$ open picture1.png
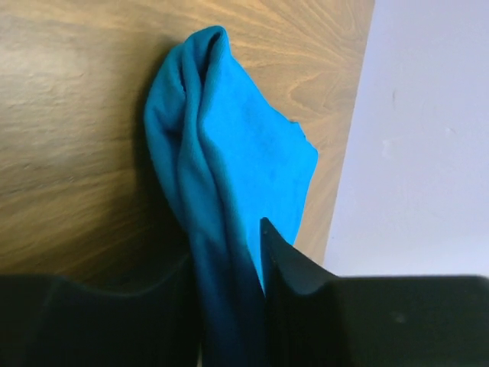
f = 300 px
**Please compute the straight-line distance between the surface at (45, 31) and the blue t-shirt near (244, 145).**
0.082 meters

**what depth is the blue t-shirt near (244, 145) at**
0.136 meters

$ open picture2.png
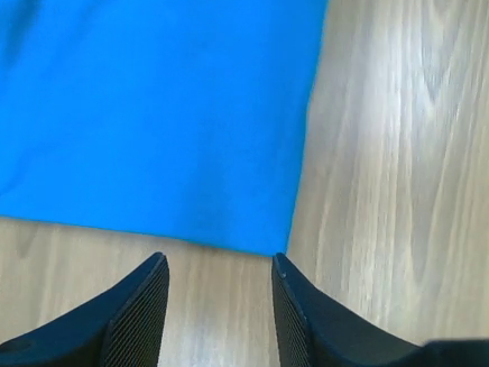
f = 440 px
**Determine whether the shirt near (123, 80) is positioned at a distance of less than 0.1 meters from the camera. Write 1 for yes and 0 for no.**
0

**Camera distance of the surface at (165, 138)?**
0.224 meters

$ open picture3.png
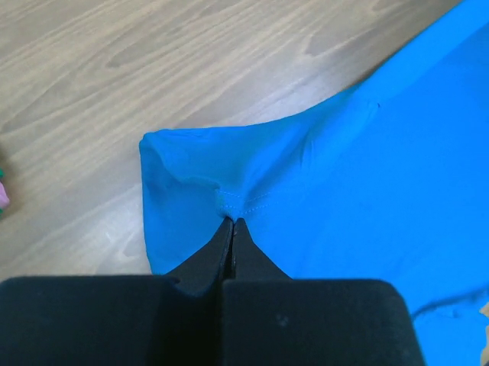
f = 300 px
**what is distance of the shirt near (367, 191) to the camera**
0.363 meters

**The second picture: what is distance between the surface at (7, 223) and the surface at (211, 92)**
0.135 meters

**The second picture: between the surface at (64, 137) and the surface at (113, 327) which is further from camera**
The surface at (64, 137)

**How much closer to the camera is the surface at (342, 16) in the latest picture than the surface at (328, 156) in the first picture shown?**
0.119 meters

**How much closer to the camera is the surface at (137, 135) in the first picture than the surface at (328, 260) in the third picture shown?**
0.244 meters

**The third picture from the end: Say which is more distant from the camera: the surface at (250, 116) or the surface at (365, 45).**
The surface at (365, 45)

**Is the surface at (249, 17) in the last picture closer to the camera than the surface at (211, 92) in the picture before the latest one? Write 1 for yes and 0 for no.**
0

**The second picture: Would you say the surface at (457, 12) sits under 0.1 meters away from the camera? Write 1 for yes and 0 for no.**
0

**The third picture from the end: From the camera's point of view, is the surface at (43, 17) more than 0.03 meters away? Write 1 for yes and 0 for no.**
1

